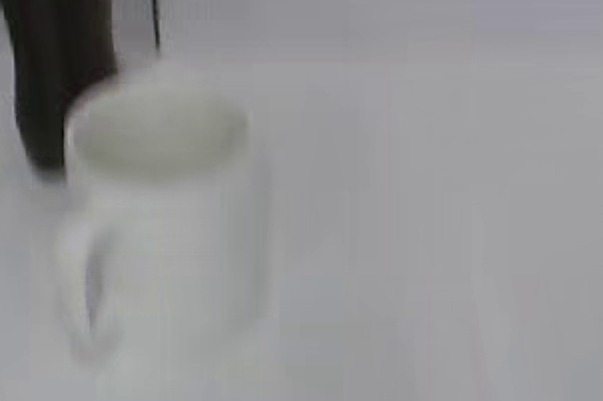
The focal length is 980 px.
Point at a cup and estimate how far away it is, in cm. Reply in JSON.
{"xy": [164, 242], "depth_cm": 38.8}
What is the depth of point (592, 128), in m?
0.54
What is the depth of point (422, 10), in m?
0.58
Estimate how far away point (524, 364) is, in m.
0.42
